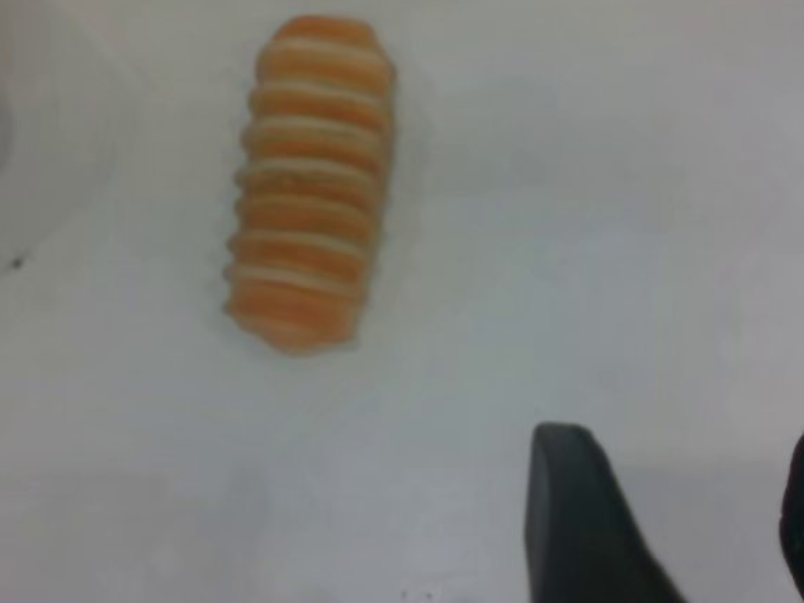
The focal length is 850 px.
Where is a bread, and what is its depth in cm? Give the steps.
Pixel: (312, 180)
Endpoints: (287, 351), (334, 19)
Apparent size = √((334 - 287)² + (351 - 19)²) = 335 px
True size ≈ 14.7 cm
Distance from the camera = focal length · true size / apparent size = 850 · 14.7 / 335 = 37.3 cm
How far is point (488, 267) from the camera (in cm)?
36.9
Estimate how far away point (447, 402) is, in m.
0.36
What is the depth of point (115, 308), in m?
0.39
